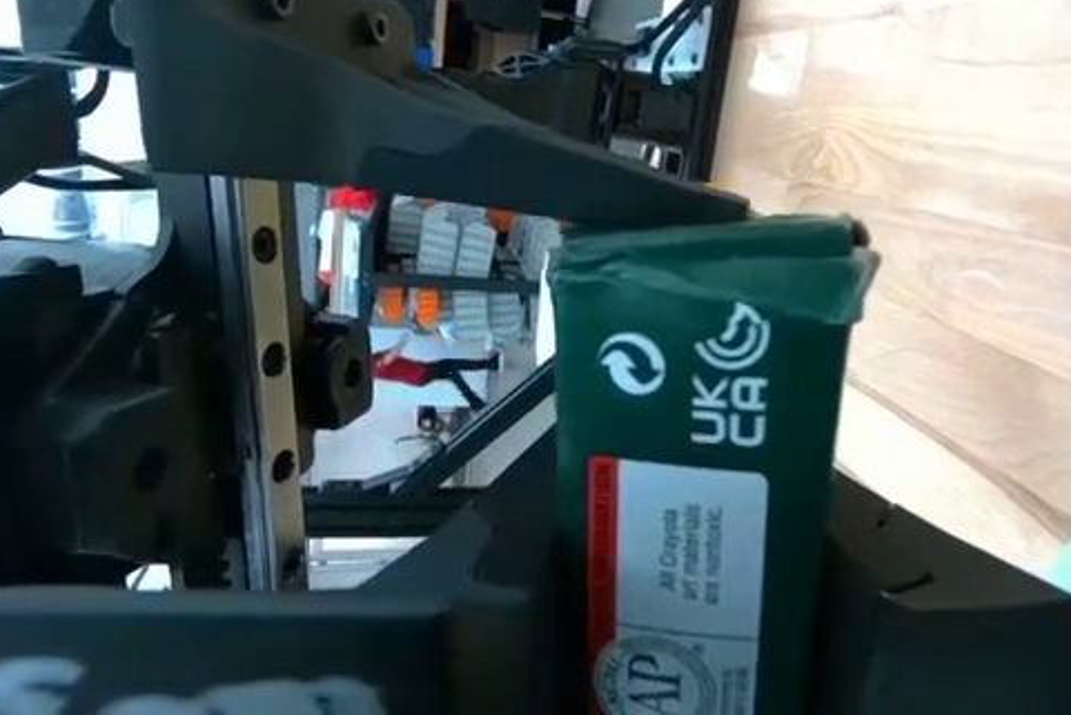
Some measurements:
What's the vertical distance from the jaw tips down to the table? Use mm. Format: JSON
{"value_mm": 201}

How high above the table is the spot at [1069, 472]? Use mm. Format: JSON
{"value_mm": 0}

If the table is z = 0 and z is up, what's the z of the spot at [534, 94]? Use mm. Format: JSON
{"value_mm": 152}

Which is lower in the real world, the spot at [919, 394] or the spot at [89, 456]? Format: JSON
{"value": "spot at [919, 394]"}

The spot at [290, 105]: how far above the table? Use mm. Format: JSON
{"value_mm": 254}

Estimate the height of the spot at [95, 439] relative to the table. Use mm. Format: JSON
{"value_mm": 281}

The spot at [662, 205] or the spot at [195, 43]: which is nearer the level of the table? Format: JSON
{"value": "spot at [662, 205]"}

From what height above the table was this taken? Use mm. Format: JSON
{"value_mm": 238}

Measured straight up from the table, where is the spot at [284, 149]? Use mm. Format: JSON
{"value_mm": 254}

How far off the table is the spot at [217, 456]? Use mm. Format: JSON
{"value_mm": 269}

